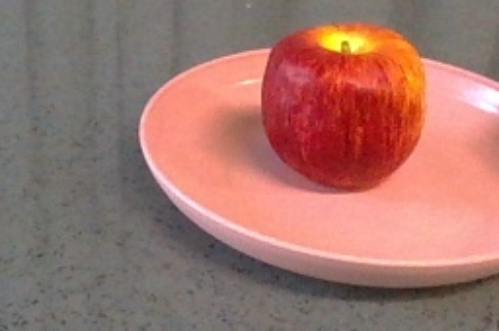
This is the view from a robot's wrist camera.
Prompt: If the camera rolled a half turn around its lens axis, which side of the image would the apple be on, right or left?
Response: left

Prompt: Which side should I shove the apple from, right or left, so it slides out of the frame across the more distant side edge?
Response: right

